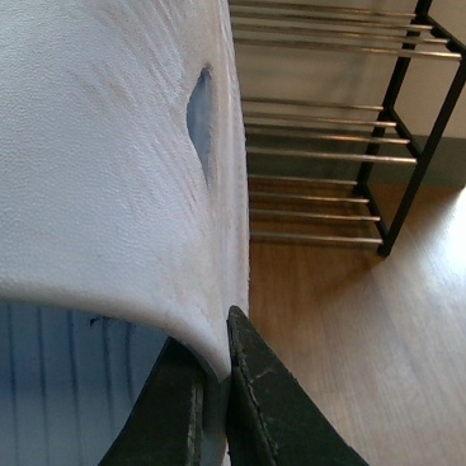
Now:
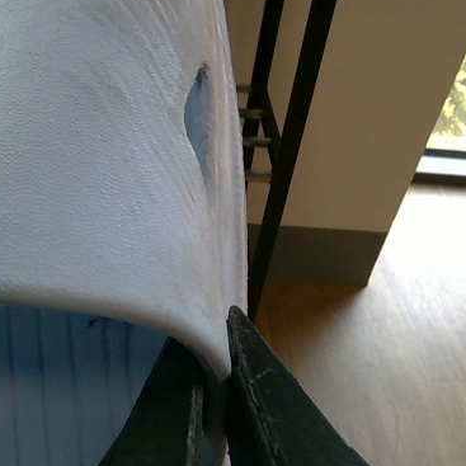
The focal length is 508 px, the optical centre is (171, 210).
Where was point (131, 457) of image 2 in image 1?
on the gripper
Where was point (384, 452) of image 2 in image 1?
[383, 453]
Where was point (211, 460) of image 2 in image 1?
on the gripper
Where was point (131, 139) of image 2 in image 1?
moved
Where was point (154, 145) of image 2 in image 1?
moved
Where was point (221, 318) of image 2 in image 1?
on the gripper
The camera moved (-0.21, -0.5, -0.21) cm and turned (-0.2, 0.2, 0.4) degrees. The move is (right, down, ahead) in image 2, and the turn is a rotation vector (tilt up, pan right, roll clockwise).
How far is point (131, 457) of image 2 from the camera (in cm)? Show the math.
Same point in image 1: it moves with the camera, so can't triangulate
Estimated depth ≈ 6.2 cm
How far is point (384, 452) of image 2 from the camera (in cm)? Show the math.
Same point in image 1: (383, 453)
Lens distortion: small
With the camera's turn undone = (383, 453) rotated by (0.2, -0.2, -0.4) degrees = (382, 449)
Shift in y = 449 - 452 = -3 px, too small to triangulate
Estimated depth ≈ 59.2 cm
